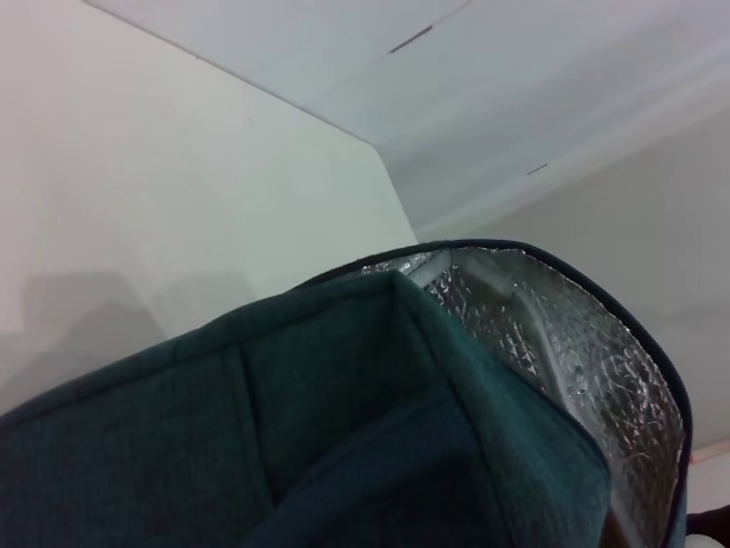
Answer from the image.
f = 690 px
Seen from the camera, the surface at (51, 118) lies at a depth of 35 cm.
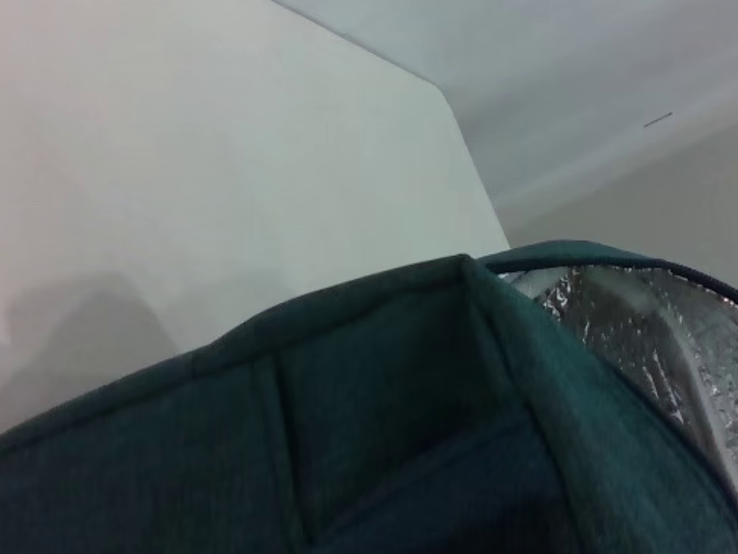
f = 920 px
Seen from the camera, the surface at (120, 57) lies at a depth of 41 cm.
